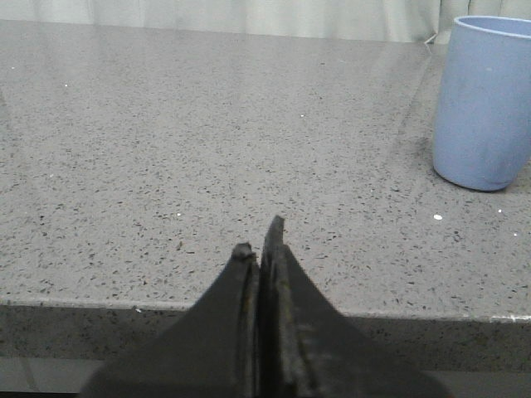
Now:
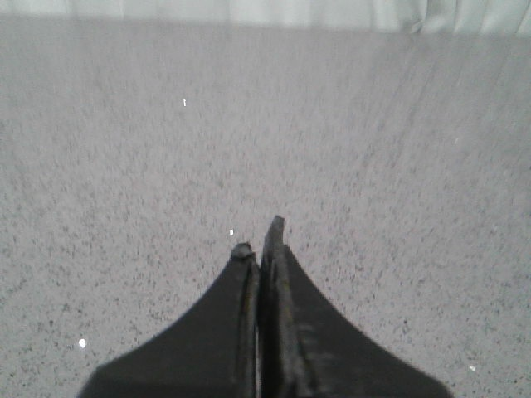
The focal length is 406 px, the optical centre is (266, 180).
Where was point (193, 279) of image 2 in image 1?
[207, 200]
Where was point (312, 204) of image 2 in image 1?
[337, 151]
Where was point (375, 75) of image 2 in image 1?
[393, 71]
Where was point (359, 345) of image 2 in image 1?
on the gripper
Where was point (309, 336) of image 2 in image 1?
on the gripper
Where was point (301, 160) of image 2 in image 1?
[323, 121]
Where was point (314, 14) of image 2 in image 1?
[328, 28]
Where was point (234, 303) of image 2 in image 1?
on the gripper
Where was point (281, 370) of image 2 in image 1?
on the gripper
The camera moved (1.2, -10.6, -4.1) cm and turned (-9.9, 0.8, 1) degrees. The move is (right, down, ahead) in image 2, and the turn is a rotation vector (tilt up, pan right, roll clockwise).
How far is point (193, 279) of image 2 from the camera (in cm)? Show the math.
Same point in image 1: (207, 200)
Lens distortion: small
With the camera's turn undone = (207, 200) rotated by (9.9, -0.8, -1) degrees = (201, 131)
Parallax in y = 131 - 279 = -148 px
Pixels from centre = 131 - 180 = -49 px
Depth = (focal length * move down - pixels from centre * move ahead) / parallax = (406 * (-10.6) - (-49) * (-4.1)) / (-148) = (-4303.6 - 200.9) / (-148) = -4504.5 / (-148) = 30.4 cm
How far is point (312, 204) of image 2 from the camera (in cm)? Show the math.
Same point in image 1: (337, 151)
Lens distortion: small
With the camera's turn undone = (337, 151) rotated by (9.9, -0.8, -1) degrees = (332, 78)
Parallax in y = 78 - 204 = -126 px
Pixels from centre = 78 - 180 = -102 px
Depth = (focal length * move down - pixels from centre * move ahead) / parallax = (406 * (-10.6) - (-102) * (-4.1)) / (-126) = (-4303.6 - 418.2) / (-126) = -4721.8 / (-126) = 37.5 cm
